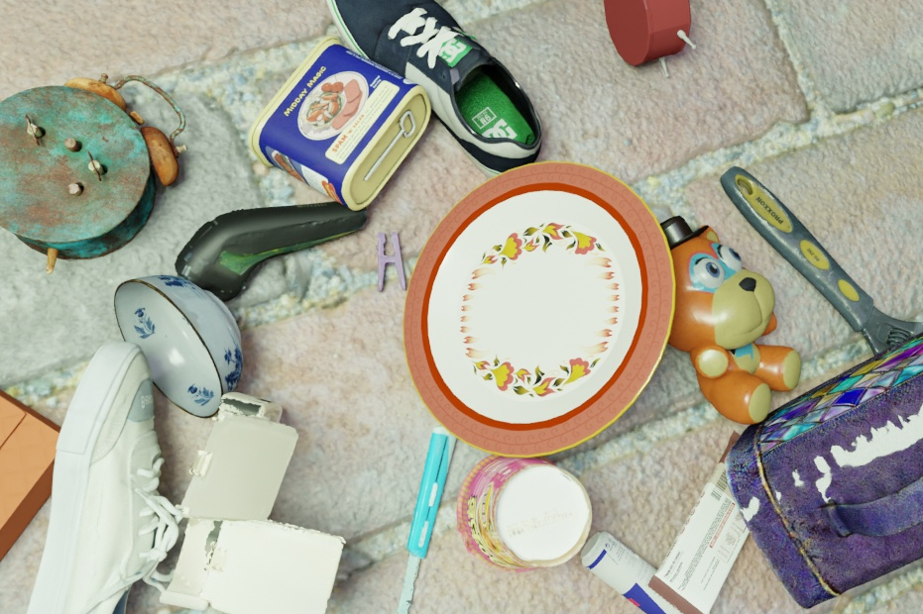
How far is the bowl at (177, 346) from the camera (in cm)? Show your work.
Opposite edges: (122, 282), (214, 414)
Real size across the view ≈ 11.7 cm
Size in pixels = √((214 - 122)² + (414 - 282)²) = 161 px
Focal length ≈ 910 px
Distance = focal length · real size / size in pixels = 910 · 11.7 / 161 = 66.1 cm
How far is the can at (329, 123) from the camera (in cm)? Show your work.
Opposite edges: (277, 91), (402, 162)
Real size across the view ≈ 11.3 cm
Size in pixels = √((402 - 277)² + (162 - 91)²) = 144 px
Distance = focal length · real size / size in pixels = 910 · 11.3 / 144 = 71.4 cm
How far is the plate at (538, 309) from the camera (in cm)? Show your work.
Opposite edges: (540, 161), (538, 457)
Real size across the view ≈ 22.5 cm
Size in pixels = √((540 - 538)² + (457 - 161)²) = 296 px
Distance = focal length · real size / size in pixels = 910 · 22.5 / 296 = 69.2 cm
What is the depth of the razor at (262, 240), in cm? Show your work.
Opposite edges: (176, 269), (367, 213)
Real size across the view ≈ 15.5 cm
Size in pixels = √((367 - 176)² + (269 - 213)²) = 199 px
Distance = focal length · real size / size in pixels = 910 · 15.5 / 199 = 70.9 cm
